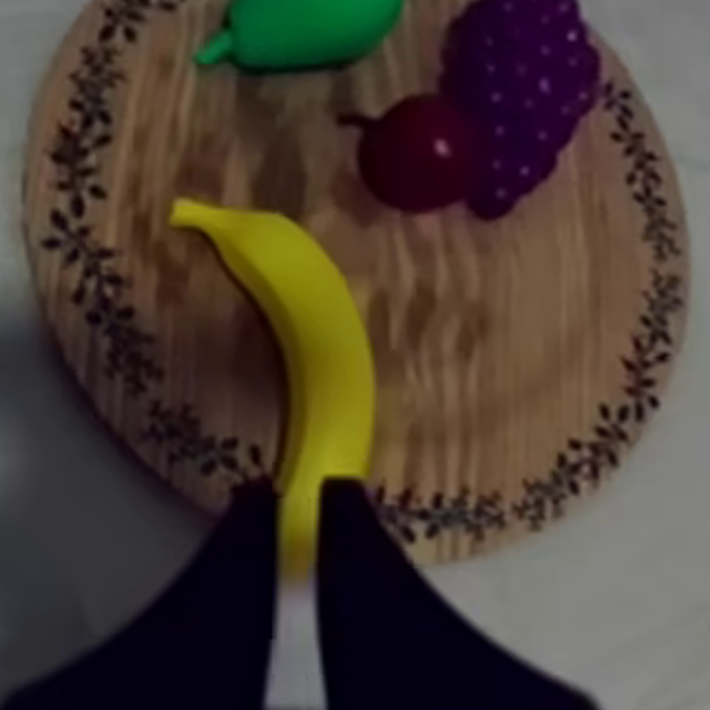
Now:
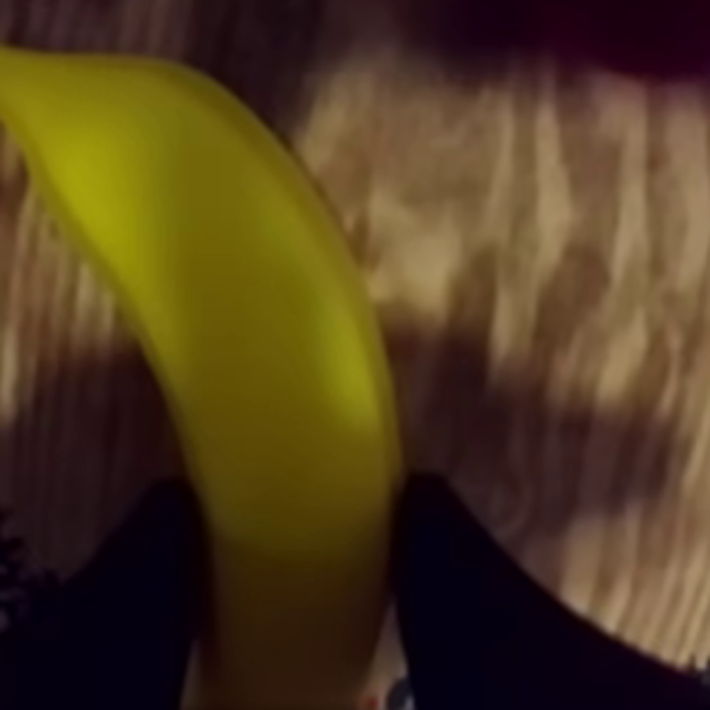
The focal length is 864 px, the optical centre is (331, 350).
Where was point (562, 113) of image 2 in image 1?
[405, 231]
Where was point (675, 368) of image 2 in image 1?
[477, 338]
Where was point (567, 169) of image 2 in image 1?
[411, 255]
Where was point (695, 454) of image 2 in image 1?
[497, 376]
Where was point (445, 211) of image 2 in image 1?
[363, 276]
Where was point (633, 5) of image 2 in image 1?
[425, 176]
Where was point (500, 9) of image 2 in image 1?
[374, 193]
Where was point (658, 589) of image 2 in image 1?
[495, 443]
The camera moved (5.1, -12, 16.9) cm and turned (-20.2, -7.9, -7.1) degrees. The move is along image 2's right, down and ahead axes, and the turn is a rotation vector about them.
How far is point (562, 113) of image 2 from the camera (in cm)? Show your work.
Match in image 1: (405, 231)
Lens distortion: too large to triangulate
Depth ~ 14.4 cm
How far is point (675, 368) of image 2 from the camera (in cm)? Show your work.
Match in image 1: (477, 338)
Lens distortion: too large to triangulate
Depth ~ 15.6 cm
